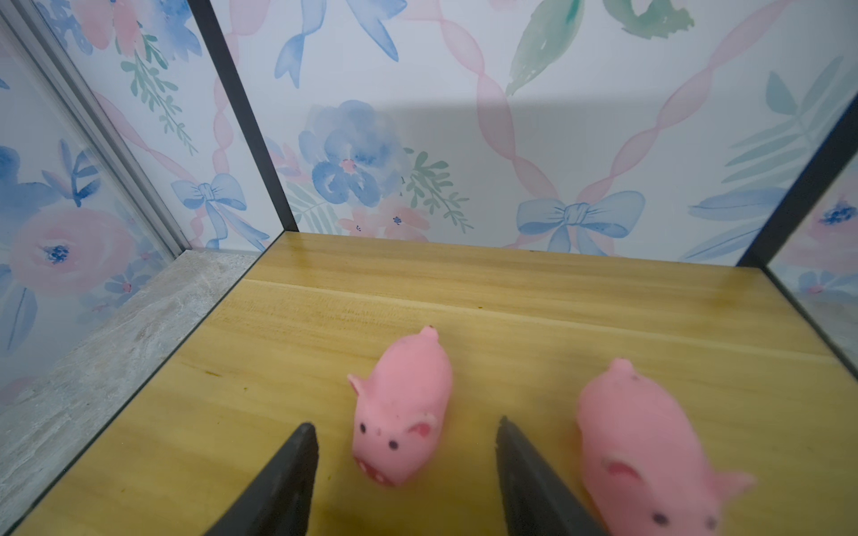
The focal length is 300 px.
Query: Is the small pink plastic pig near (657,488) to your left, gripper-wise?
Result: no
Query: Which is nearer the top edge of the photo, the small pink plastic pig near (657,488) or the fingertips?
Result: the fingertips
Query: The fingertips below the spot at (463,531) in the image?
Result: no
